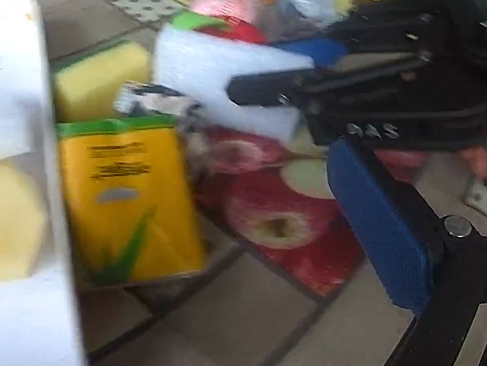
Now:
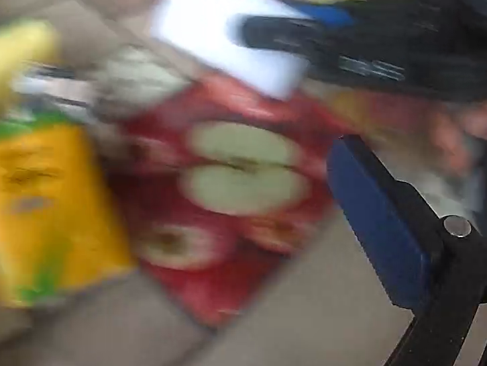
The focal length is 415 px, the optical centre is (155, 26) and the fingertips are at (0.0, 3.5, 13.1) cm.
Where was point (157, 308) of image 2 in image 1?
[271, 284]
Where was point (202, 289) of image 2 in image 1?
[309, 264]
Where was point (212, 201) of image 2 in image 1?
[305, 188]
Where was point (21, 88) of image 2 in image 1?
[118, 102]
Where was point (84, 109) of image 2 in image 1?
[175, 118]
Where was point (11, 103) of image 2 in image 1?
[111, 118]
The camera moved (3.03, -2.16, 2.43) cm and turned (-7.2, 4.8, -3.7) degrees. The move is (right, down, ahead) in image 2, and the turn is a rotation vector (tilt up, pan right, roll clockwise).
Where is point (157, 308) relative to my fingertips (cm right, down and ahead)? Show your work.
Same point in image 1: (271, 284)
Lens distortion: large, but it has little effect on this depth
With the camera's turn undone = (271, 284) rotated by (7.2, -4.8, 3.7) degrees = (214, 218)
Parallax in y = 218 − 308 = -90 px
Pixels from centre = 218 − 26 = 192 px
Depth = (focal length × move down − pixels from centre × move ahead) ÷ parallax = (415 × (-2.16) − 192 × 2.43) ÷ (-90) = (-896.4 − 466.56) ÷ (-90) = -1362.96 ÷ (-90) = 15.1 cm
Right of the camera ≈ 0.1 cm
Down from the camera ≈ 12.4 cm
From the fingertips = (right, down, depth) − fingertips = (0.1, 12.4, 15.1) − (0.0, 3.5, 13.1) = (0.1, 8.9, 2.0) cm
Between the fingers? no
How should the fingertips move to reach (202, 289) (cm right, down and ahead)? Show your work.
Same point in image 1: (309, 264)
Lens distortion: large, but it has little effect on this depth
With the camera's turn undone = (309, 264) rotated by (7.2, -4.8, 3.7) degrees = (250, 202)
Parallax in y = 202 − 289 = -87 px
Pixels from centre = 202 − 26 = 176 px
Depth = (focal length × move down − pixels from centre × move ahead) ÷ parallax = (415 × (-2.16) − 176 × 2.43) ÷ (-87) = (-896.4 − 427.68) ÷ (-87) = -1324.08 ÷ (-87) = 15.2 cm
Right of the camera ≈ 2.1 cm
Down from the camera ≈ 11.4 cm
From the fingertips = (right, down, depth) − fingertips = (2.1, 11.4, 15.2) − (0.0, 3.5, 13.1) = (2.1, 7.9, 2.1) cm
Between the fingers? no
